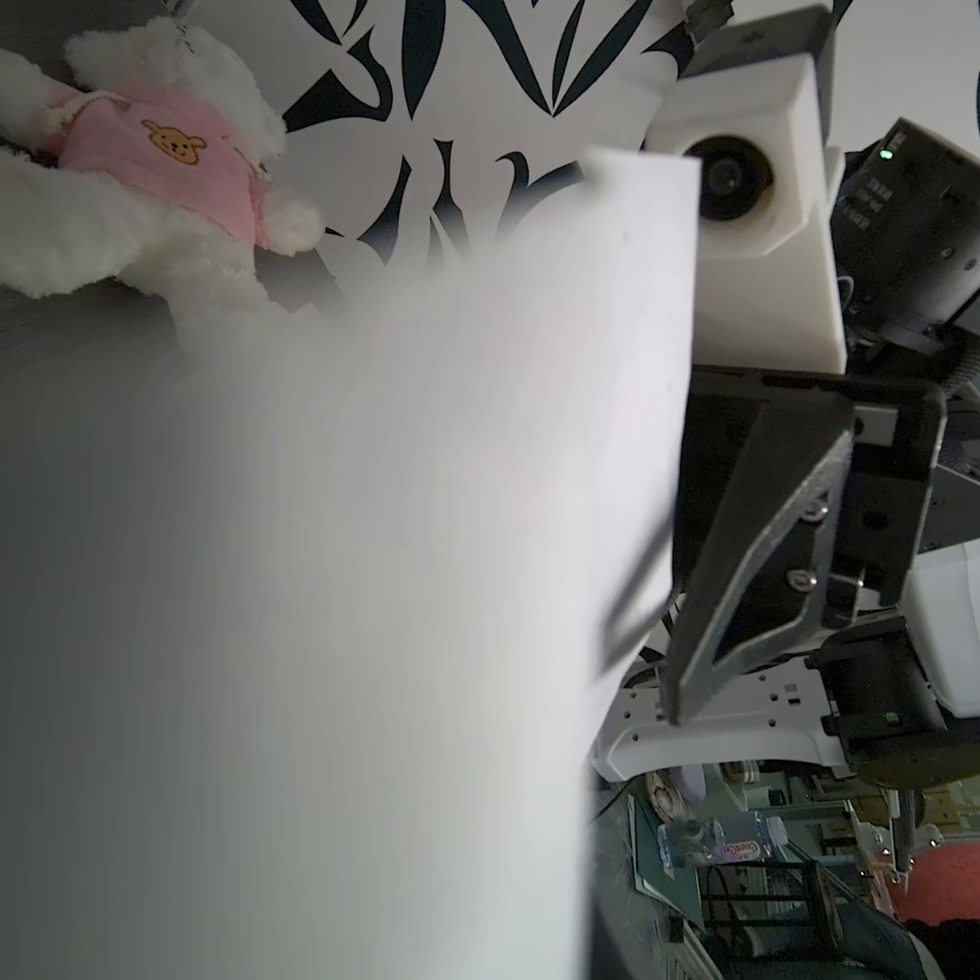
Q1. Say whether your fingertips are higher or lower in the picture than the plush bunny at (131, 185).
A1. lower

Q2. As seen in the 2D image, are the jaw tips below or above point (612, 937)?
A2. above

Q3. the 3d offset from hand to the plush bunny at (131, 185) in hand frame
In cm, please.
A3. left by 24.3 centimeters; up by 8.3 centimeters; forward by 33.6 centimeters

